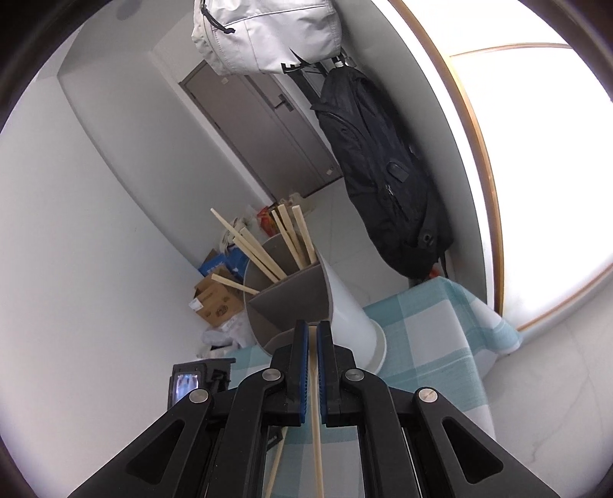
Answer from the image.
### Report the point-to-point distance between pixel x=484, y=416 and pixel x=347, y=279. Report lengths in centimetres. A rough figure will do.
About 99 cm.

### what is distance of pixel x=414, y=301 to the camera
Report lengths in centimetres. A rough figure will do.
About 30 cm.

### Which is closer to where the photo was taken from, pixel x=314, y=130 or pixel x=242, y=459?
Pixel x=242, y=459.

